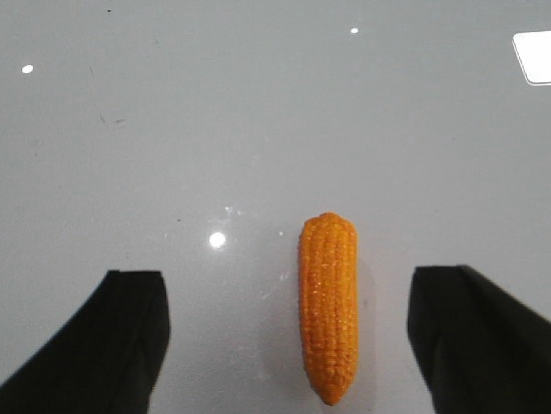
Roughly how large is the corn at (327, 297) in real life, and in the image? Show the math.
Real span ≈ 13.6 cm
Endpoints: (326, 213), (330, 404)
Span in the image = √((330 - 326)² + (404 - 213)²) = 191 px
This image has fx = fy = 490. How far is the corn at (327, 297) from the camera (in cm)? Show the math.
Depth = focal length × real span / span in the image = 490 × 13.6 / 191 = 34.9 cm
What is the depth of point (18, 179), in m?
0.508
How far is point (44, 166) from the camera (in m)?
0.515
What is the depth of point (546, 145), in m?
0.453
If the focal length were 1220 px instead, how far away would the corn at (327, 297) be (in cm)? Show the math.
Depth = focal length × real span / span in the image = 1220 × 13.6 / 191 = 86.9 cm
